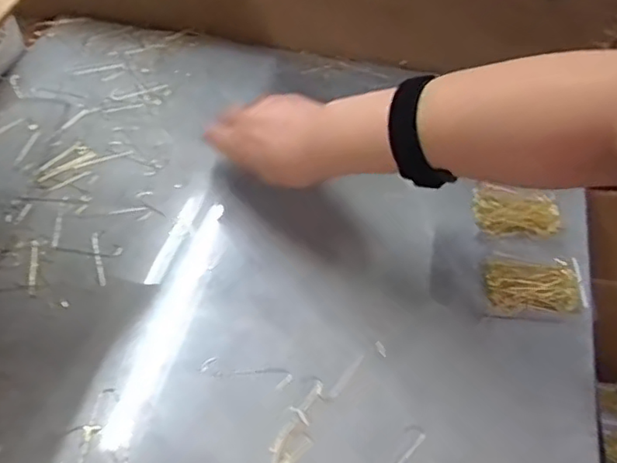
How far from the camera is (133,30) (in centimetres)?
72.5

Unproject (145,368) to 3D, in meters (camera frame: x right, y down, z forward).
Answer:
(-0.119, 0.100, 0.454)

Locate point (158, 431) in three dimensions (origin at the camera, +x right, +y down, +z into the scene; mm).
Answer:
(-102, 137, 425)

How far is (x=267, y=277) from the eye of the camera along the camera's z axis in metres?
0.506

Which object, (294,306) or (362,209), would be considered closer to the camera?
(294,306)

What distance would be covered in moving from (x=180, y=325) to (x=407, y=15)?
395 mm

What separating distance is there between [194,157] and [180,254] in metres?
0.115

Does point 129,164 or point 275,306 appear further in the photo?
point 129,164

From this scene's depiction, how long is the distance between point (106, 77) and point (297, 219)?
29.9 centimetres

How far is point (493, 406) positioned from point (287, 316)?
16.5 cm

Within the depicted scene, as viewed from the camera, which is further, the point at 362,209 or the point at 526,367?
the point at 362,209

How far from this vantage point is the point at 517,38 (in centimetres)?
63.1

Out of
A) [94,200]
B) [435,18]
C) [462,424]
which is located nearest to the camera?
[462,424]

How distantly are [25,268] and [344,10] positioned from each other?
41.0 centimetres

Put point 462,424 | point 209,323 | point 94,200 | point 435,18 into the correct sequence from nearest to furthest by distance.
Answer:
point 462,424 → point 209,323 → point 94,200 → point 435,18

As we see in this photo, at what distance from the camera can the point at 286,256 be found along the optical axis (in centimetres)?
52.0

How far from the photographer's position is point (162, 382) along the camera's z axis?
446mm

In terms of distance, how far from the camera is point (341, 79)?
26.45 inches

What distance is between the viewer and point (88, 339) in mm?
468

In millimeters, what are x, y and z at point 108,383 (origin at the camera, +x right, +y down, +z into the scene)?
(-143, 109, 446)

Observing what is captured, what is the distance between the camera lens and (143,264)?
51.6cm

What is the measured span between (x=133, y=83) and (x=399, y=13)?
295 millimetres

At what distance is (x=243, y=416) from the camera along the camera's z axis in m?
0.434
